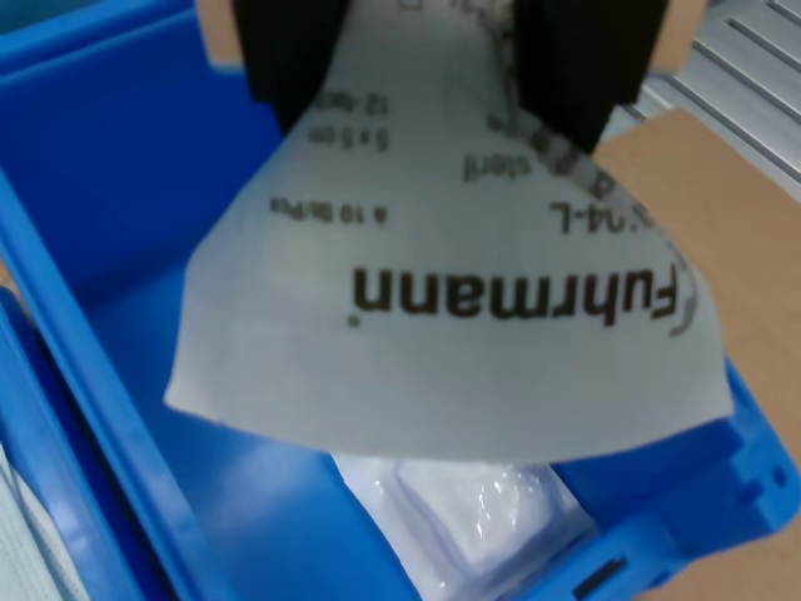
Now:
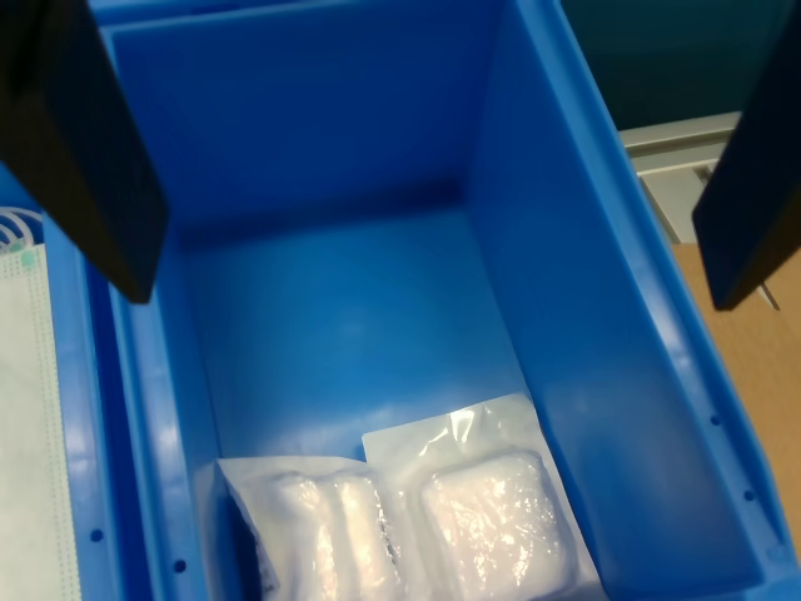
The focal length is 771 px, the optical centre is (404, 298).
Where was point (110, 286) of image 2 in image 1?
[51, 352]
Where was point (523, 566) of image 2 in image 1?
[514, 511]
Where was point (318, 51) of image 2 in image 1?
[179, 74]
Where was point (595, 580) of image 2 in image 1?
[575, 504]
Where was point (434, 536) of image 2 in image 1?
[424, 511]
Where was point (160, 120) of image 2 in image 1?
[31, 181]
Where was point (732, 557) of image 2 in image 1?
[707, 433]
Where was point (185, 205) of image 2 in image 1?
[72, 266]
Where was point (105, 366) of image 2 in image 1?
[71, 435]
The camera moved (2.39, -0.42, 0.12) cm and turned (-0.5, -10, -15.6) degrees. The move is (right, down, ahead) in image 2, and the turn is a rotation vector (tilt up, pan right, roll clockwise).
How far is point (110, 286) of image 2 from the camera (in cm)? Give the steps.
Match in image 1: (51, 352)
Lens distortion: small
Corrected for the turn = (51, 352) rotated by (0.5, 10, 15.6) degrees = (201, 269)
Disparity in x = 201 − 110 = 91 px
Pixels from centre = 201 − 404 = -203 px
Depth = (focal length × move right − pixels from centre × move ahead) ÷ disparity = (771 × 2.39 − (-203) × 0.12) ÷ 91 = (1842.69 − (-24.36)) ÷ 91 = 1867.05 ÷ 91 = 20.5 cm
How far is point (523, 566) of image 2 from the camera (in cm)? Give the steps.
Match in image 1: (514, 511)
Lens distortion: small
Corrected for the turn = (514, 511) rotated by (0.5, 10, 15.6) degrees = (590, 552)
Disparity in x = 590 − 523 = 67 px
Pixels from centre = 590 − 404 = 186 px
Depth = (focal length × move right − pixels from centre × move ahead) ÷ disparity = (771 × 2.39 − 186 × 0.12) ÷ 67 = (1842.69 − 22.32) ÷ 67 = 1820.37 ÷ 67 = 27.2 cm
